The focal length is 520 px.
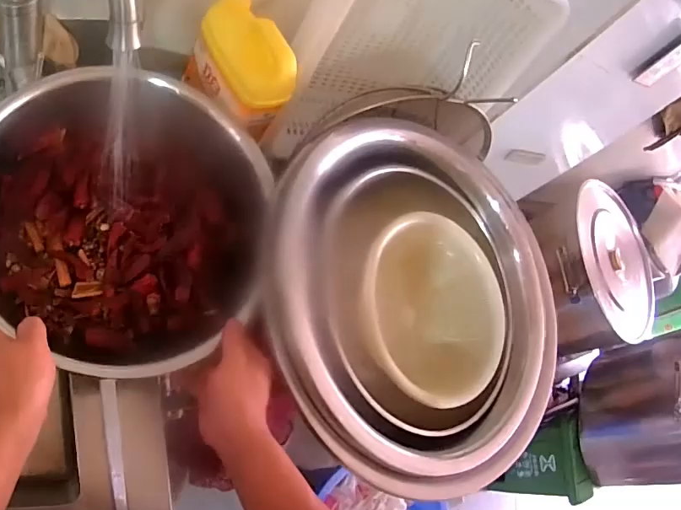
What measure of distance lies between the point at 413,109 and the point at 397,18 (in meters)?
0.152

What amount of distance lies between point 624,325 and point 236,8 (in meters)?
1.310

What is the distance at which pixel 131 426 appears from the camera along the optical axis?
536mm

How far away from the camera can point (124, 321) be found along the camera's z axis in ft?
1.691

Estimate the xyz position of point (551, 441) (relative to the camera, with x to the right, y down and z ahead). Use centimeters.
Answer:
(76.2, 58.3, 159.7)

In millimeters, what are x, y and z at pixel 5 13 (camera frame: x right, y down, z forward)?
(-319, -264, 414)

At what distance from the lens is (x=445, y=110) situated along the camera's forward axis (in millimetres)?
781

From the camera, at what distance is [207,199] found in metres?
0.592

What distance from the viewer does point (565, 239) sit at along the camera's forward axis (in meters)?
1.356

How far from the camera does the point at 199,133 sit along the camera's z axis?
22.34 inches

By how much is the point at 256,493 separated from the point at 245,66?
43.6cm

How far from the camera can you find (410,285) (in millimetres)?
729

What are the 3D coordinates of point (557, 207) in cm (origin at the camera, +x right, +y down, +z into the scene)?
(65.5, -14.3, 144.1)

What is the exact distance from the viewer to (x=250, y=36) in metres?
0.530

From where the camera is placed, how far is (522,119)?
5.362ft
